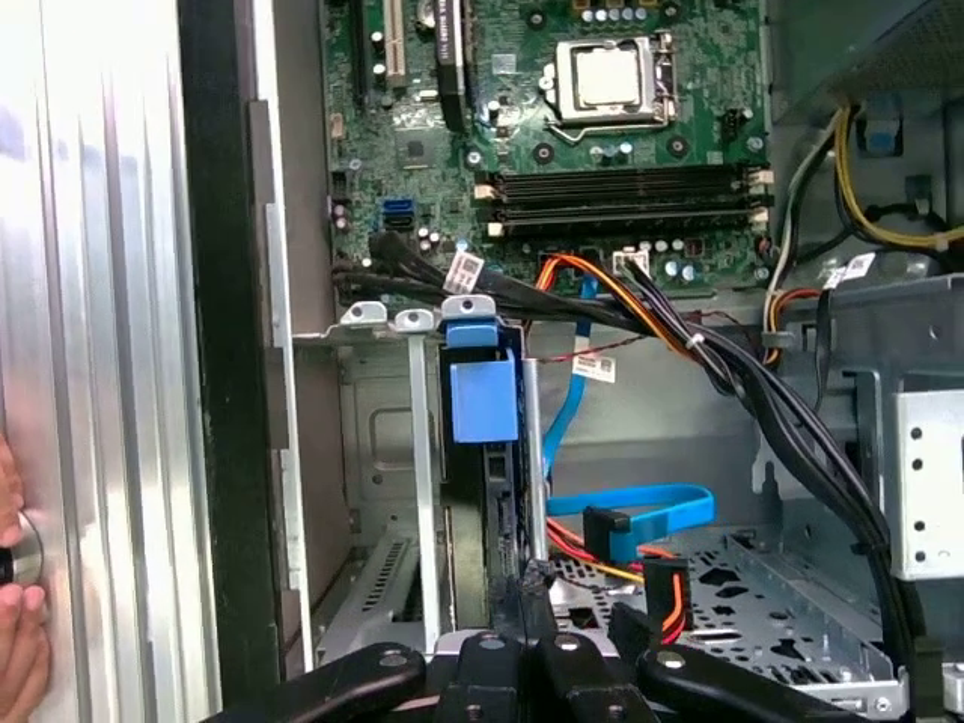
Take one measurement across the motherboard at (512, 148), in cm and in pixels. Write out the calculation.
Actual size ≈ 24.4 cm
Edges: (329, 148), (767, 148)
Size in pixels = 767 - 329 = 438 px
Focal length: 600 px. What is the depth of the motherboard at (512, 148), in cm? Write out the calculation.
Distance from the camera = focal length * actual size / size in pixels = 600 * 24.4 / 438 = 33.4 cm
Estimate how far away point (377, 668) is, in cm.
10.4
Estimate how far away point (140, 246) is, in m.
0.354
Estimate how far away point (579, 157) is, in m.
0.331
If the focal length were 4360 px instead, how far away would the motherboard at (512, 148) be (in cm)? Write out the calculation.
Distance from the camera = focal length * actual size / size in pixels = 4360 * 24.4 / 438 = 242.9 cm
